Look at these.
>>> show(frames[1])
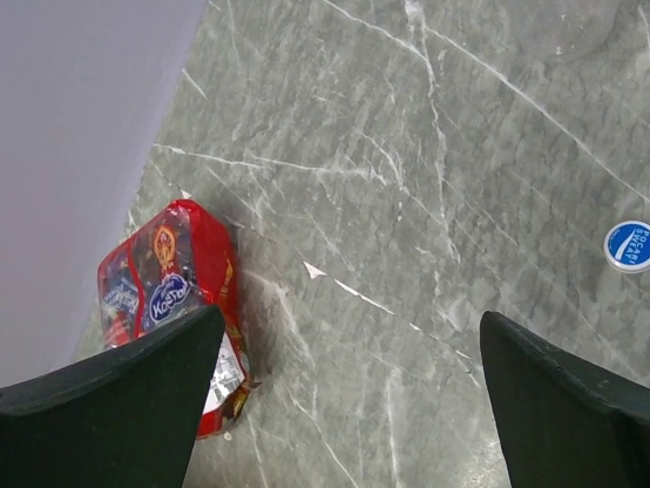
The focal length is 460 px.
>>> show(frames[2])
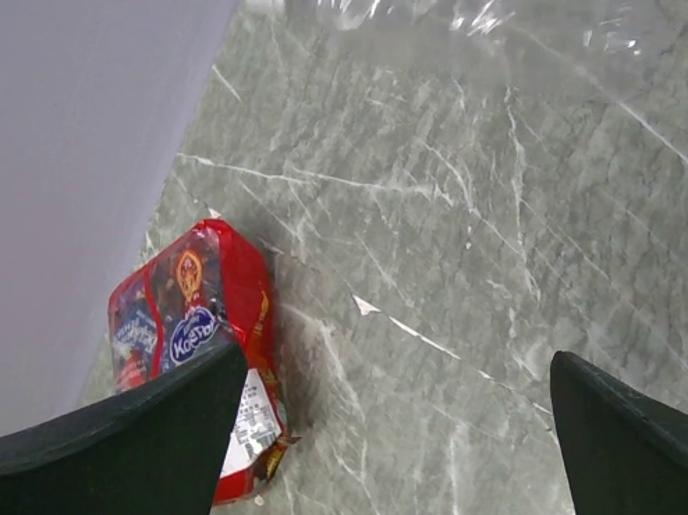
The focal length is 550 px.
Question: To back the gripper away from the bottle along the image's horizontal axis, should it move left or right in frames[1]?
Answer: left

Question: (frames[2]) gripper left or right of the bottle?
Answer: left

